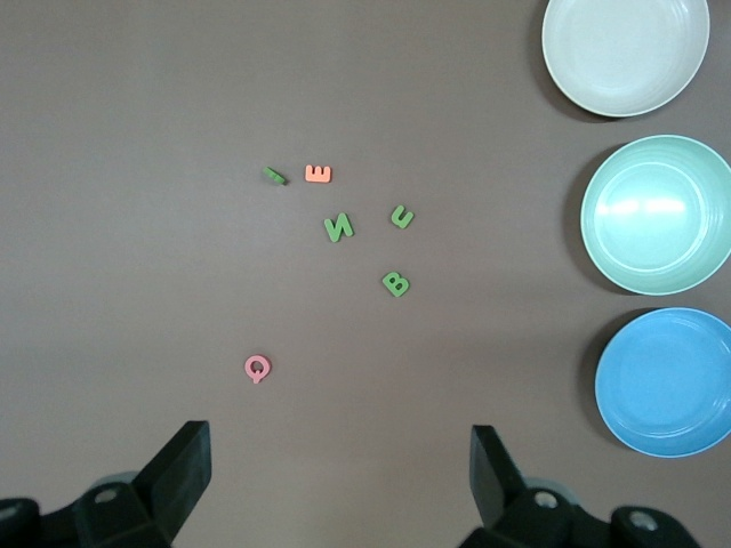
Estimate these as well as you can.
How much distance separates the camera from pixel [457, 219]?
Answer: around 22.7 in
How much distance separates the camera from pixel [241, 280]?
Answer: around 23.3 in
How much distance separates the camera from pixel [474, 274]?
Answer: around 22.9 in
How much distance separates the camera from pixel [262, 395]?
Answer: around 23.8 in
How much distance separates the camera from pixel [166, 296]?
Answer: around 23.5 in
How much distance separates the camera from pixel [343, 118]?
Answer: around 22.4 in
